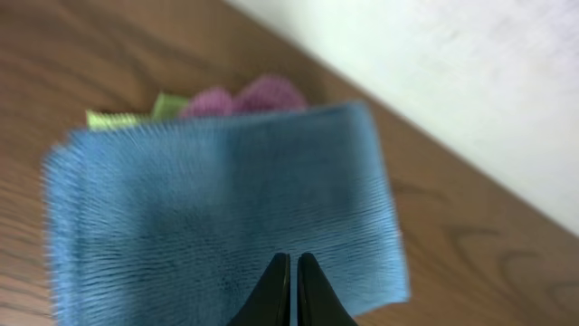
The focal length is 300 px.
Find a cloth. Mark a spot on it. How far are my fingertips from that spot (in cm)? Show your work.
Where the fingertips would meet: at (289, 267), depth ≈ 9.5 cm
Cloth: at (270, 94), depth ≈ 19.0 cm
Forward = object depth − fingertip depth = 19.0 − 9.5 = 9.5 cm
Right of the fingertips ≈ -1.3 cm
Down from the fingertips ≈ -7.8 cm
Distance = √(forward² + right² + down²) = √(9.5² + (-1.3)² + (-7.8)²) = 12.4 cm
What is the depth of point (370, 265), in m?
0.145
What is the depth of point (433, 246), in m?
0.326
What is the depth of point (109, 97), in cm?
21.9
